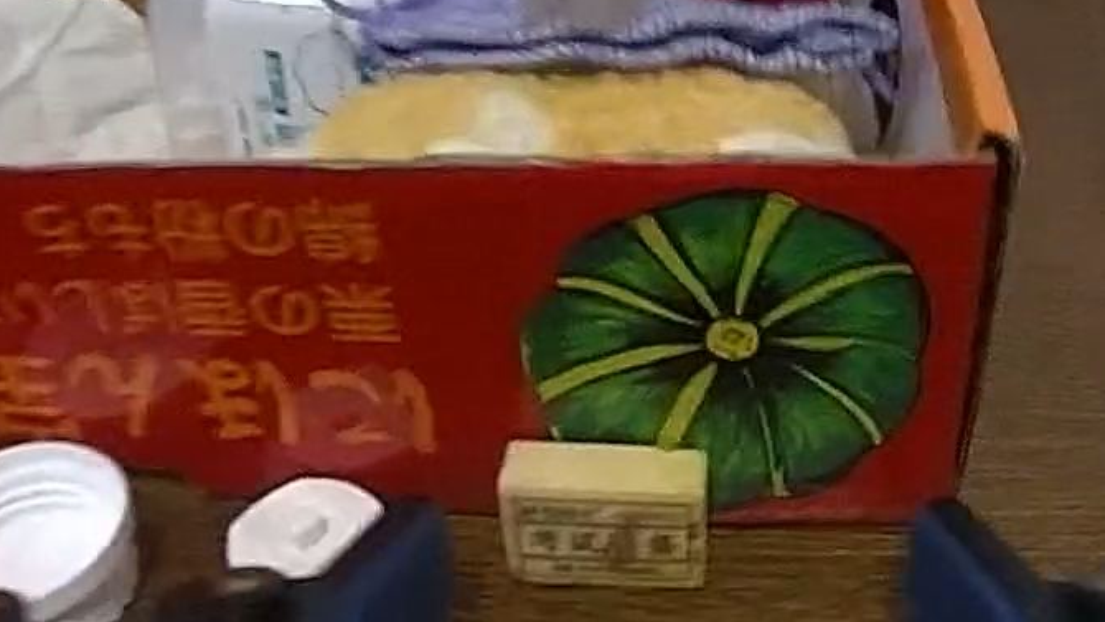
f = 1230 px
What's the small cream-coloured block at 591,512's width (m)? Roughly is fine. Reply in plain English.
The width of the small cream-coloured block at 591,512 is 0.03 m.
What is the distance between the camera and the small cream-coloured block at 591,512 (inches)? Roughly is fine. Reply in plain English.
The small cream-coloured block at 591,512 has a depth from the camera of 7 in.
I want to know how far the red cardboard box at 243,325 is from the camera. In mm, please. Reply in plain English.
The z-distance from the camera to the red cardboard box at 243,325 is 182 mm.
